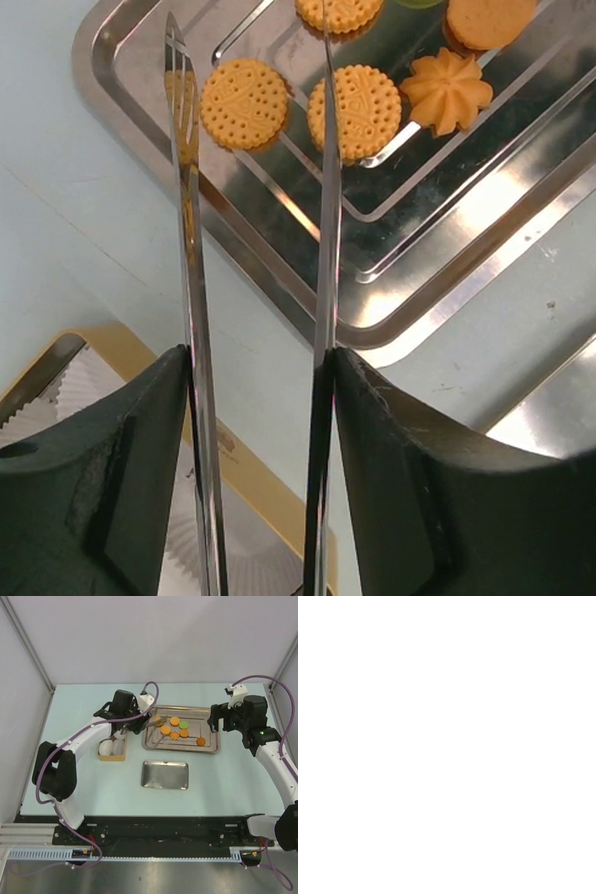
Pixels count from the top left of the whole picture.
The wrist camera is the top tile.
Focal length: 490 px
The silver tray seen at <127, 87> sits 20.8 centimeters from the gripper's fingertips.
